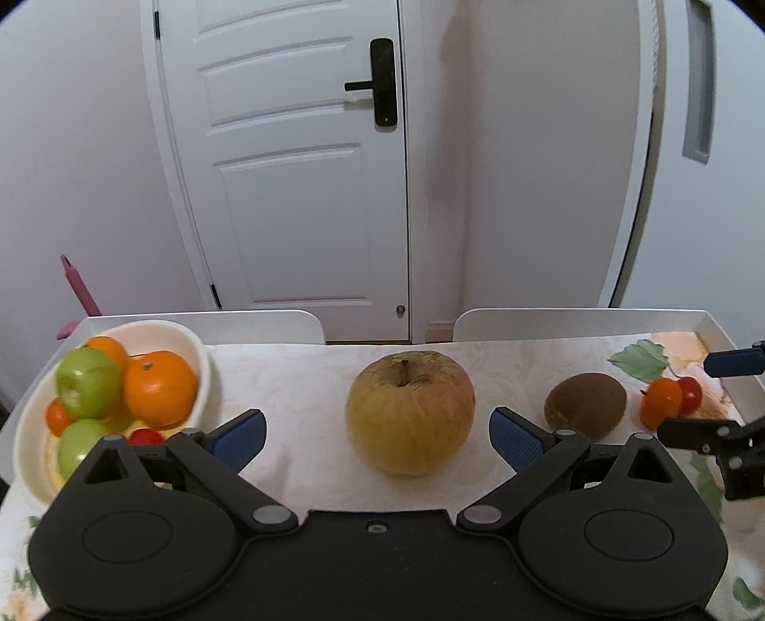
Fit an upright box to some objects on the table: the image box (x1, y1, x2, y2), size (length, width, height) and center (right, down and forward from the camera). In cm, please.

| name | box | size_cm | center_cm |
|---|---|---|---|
| yellow apple | [346, 351, 475, 475] | [6.6, 5.8, 6.2] | [1.6, 6.4, 19.5] |

